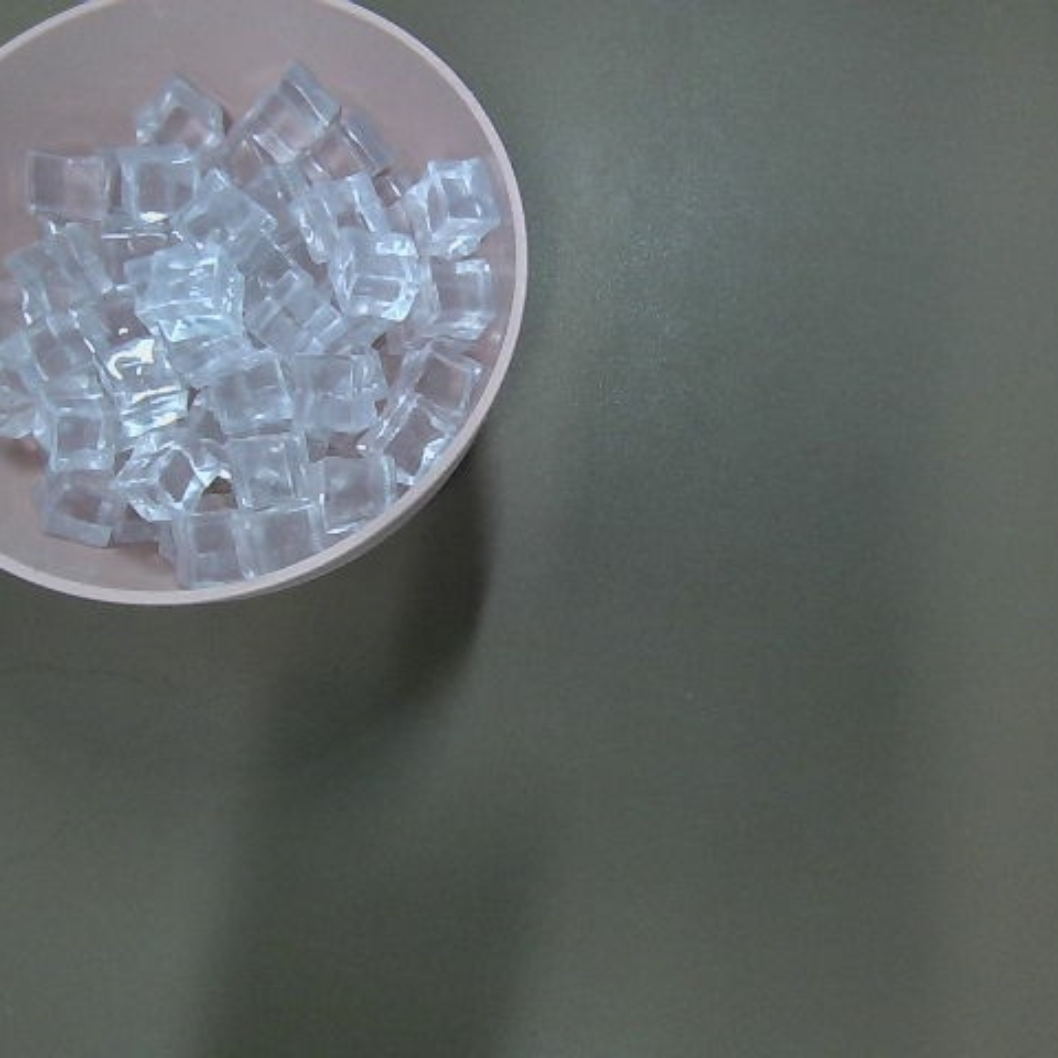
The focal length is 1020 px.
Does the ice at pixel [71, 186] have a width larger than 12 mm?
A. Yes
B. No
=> A
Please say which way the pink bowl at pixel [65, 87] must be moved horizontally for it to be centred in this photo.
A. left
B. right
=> B
